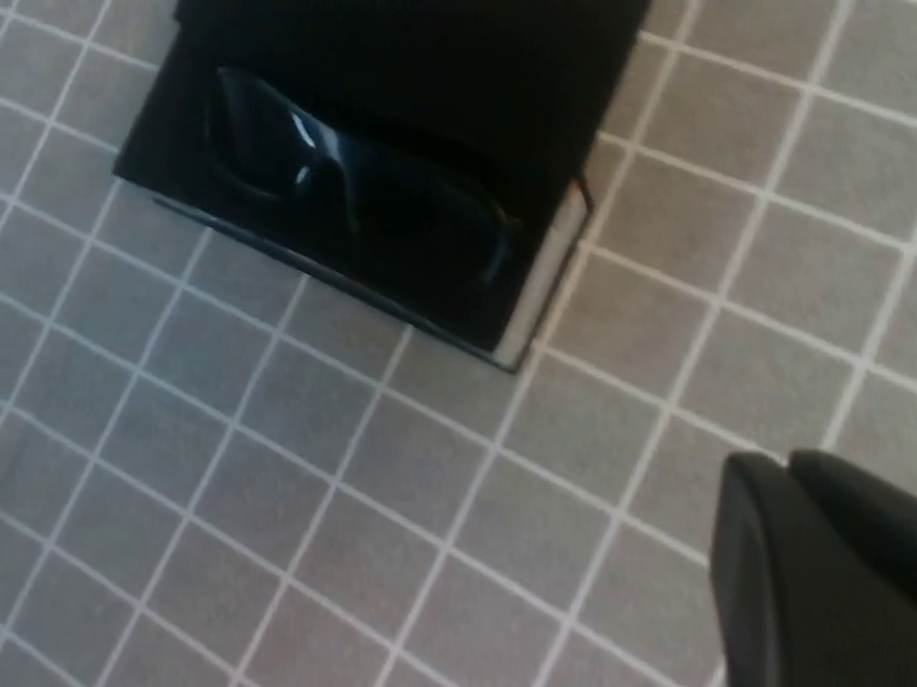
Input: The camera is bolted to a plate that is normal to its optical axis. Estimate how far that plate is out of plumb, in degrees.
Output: ~73°
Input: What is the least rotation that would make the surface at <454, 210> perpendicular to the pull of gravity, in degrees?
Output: ~5°
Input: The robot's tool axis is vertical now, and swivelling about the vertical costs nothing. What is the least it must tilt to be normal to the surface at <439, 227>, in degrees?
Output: ~6°
